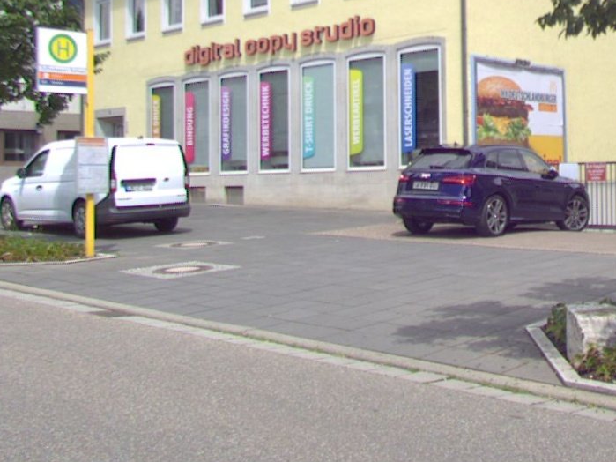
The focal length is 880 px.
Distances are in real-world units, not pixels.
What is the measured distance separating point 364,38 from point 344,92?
144cm

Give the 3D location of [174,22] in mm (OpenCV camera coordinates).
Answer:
(-4089, -6345, 28503)

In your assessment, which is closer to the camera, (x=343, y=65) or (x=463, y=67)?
(x=463, y=67)

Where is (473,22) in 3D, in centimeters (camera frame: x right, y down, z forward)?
(367, -455, 1926)

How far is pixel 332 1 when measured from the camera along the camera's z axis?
73.6 feet

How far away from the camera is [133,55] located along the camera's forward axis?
29582mm

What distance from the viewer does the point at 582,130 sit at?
2234cm

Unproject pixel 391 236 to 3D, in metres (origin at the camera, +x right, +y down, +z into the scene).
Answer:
(1.46, 0.10, 15.51)

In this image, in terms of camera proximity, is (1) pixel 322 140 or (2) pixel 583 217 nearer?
(2) pixel 583 217

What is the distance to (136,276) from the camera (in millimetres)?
12094

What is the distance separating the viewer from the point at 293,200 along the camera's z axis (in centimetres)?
2391

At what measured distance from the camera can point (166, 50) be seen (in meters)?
28.1

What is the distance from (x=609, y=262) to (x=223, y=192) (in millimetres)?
16606

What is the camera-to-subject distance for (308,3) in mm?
23128

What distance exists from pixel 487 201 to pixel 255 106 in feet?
38.2

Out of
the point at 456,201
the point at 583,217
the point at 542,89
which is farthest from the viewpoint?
the point at 542,89

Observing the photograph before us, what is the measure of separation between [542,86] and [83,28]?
35.9 ft

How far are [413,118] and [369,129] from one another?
1.60 meters

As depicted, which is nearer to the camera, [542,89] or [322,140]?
[542,89]

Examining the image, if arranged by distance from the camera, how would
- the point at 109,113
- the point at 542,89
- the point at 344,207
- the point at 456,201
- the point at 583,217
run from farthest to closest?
the point at 109,113 > the point at 344,207 > the point at 542,89 > the point at 583,217 > the point at 456,201

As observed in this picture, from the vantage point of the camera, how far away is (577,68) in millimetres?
22137

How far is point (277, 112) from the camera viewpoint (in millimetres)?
24381

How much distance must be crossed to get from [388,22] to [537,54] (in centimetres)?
375
